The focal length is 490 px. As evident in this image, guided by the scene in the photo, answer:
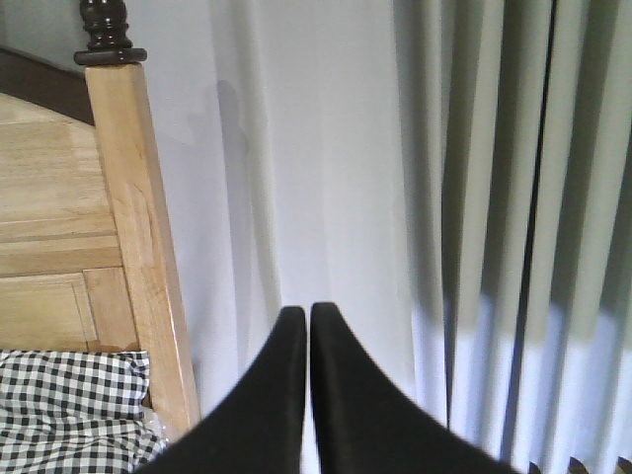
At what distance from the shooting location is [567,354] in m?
1.042

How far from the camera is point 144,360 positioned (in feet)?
2.581

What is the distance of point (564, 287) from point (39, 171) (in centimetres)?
99.1

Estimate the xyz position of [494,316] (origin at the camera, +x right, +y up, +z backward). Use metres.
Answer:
(0.390, -0.209, -1.024)

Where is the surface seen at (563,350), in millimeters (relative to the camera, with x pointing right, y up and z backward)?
(544, -284, -1049)

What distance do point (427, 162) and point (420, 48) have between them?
0.645 feet

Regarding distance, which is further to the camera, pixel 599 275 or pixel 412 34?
pixel 599 275

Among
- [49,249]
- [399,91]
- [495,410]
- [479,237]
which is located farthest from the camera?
[495,410]

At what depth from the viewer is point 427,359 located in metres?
1.024

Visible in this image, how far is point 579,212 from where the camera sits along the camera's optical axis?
960mm

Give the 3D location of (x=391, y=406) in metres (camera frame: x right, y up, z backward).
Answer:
(0.013, -0.029, -0.075)

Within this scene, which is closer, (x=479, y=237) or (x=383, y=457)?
(x=383, y=457)

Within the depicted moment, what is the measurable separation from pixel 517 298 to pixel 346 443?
3.345ft

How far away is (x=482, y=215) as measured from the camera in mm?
934

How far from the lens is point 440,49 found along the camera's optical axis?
820mm

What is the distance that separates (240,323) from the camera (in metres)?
0.901

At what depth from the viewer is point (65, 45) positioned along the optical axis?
79.4 cm

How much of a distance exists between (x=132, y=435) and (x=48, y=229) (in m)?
0.329

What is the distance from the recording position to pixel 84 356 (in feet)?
2.558

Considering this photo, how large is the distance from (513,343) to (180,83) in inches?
32.64

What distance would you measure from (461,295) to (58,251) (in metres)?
0.725

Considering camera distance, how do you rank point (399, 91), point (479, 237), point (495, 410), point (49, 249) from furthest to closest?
point (495, 410) → point (479, 237) → point (399, 91) → point (49, 249)

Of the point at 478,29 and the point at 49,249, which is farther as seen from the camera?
the point at 478,29
